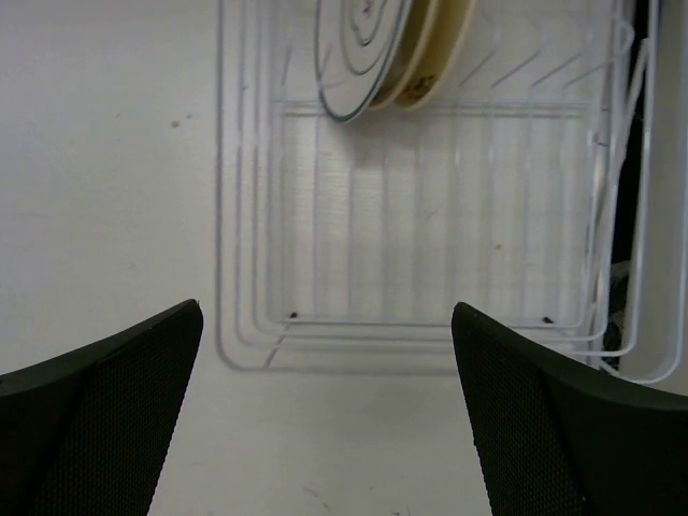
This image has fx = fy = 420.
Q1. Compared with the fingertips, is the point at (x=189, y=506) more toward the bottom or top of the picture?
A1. bottom

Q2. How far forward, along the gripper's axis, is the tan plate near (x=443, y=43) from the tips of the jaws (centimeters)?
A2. 19.9

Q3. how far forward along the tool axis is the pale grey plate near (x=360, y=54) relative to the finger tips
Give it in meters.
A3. 0.232

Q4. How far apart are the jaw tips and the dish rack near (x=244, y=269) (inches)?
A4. 10.4

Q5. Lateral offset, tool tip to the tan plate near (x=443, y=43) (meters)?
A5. right by 0.069

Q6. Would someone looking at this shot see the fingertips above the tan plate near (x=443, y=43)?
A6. no

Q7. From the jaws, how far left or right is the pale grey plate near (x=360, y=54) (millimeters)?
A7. right by 17

